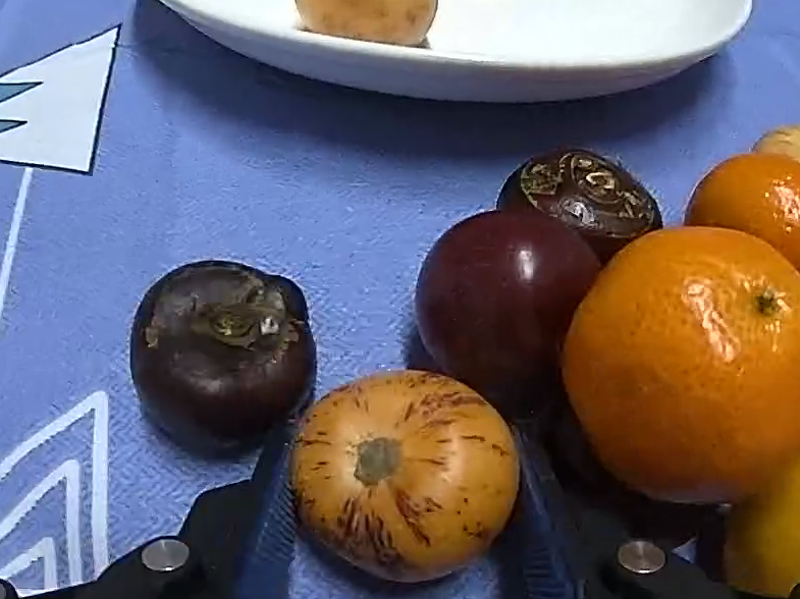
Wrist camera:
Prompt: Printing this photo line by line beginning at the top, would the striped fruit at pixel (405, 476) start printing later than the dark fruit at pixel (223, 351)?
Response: Yes

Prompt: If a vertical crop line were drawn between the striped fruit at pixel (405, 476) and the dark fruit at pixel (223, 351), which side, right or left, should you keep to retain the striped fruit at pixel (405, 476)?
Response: Right

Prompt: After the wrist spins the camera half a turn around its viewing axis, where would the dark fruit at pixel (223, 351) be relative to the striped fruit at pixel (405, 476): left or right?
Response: Right

